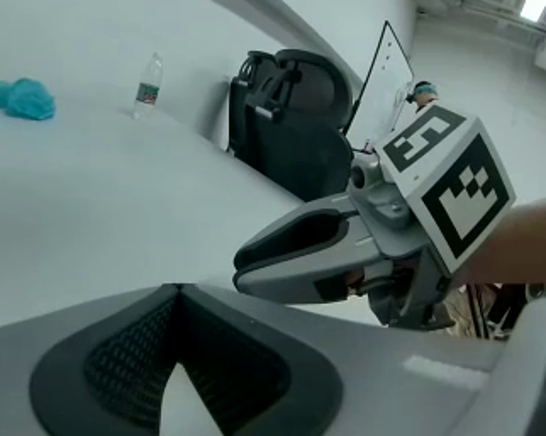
**Question:** Pick the farther one: the spot at pixel (256,7) or the spot at pixel (148,90). Answer in JSON.
**Answer:** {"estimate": "spot at pixel (256,7)"}

**Question:** How far does the camera sit from the spot at pixel (355,167)? I need it in meters. Answer in JSON.
**Answer:** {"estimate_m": 0.205}

**Question:** Work out which of the spot at pixel (78,111) and the spot at pixel (395,240) is closer to the camera. Answer in JSON.
**Answer:** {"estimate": "spot at pixel (395,240)"}

**Question:** Give me the range from the camera to the spot at pixel (256,192). I need it in meters. Answer in JSON.
**Answer:** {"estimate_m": 0.578}

**Question:** So how far is the spot at pixel (148,90) from the spot at pixel (395,240)? I need it in meters. Answer in JSON.
**Answer:** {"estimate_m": 0.750}

